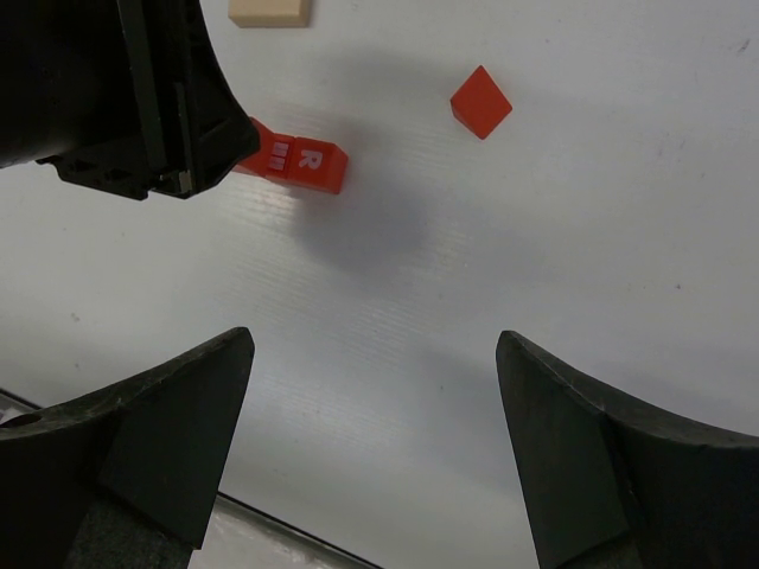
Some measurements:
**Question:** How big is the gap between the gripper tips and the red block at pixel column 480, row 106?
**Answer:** I'd put it at 0.214 m.

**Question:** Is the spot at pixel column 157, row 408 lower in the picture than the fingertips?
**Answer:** Yes.

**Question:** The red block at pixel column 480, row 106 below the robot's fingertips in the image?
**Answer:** No.

